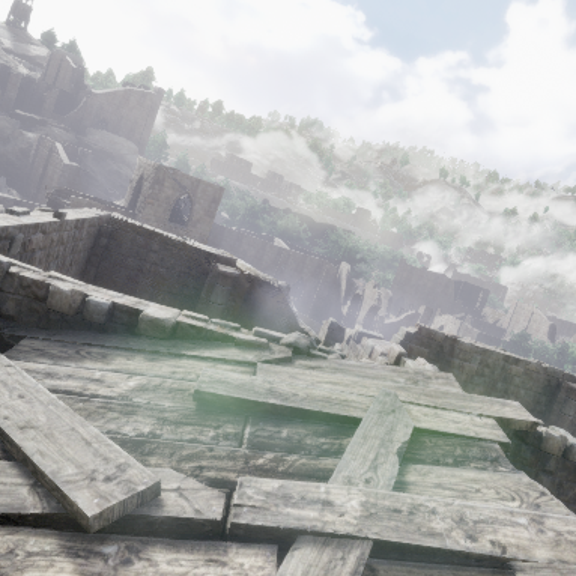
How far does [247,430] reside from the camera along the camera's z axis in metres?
6.21

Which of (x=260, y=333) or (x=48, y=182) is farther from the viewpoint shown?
(x=48, y=182)

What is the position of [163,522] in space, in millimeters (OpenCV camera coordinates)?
(-1069, 2060, 4533)

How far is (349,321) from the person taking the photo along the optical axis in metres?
58.5

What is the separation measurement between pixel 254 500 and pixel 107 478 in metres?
1.36

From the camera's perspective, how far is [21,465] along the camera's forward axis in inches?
200

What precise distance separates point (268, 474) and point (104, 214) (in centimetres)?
1339

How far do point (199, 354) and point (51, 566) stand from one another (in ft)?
12.9

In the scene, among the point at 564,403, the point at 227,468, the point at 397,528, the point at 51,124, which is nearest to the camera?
the point at 397,528

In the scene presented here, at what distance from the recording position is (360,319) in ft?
178

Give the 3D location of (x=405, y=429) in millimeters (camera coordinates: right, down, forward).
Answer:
(1575, 1857, 6337)

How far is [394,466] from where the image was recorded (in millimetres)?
5601

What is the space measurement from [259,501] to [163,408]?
2.16 m

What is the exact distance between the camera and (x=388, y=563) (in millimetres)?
4526

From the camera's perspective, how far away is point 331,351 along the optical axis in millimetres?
8987

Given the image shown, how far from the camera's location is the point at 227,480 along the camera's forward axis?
210 inches

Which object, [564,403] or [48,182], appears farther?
[48,182]

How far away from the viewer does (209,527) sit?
454 centimetres

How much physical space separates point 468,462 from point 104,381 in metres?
4.94

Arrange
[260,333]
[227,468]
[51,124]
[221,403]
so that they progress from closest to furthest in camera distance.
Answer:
[227,468] → [221,403] → [260,333] → [51,124]

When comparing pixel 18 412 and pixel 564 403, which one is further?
pixel 564 403

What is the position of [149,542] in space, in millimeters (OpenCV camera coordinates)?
(-1155, 2173, 4436)

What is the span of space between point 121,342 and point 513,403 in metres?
6.47
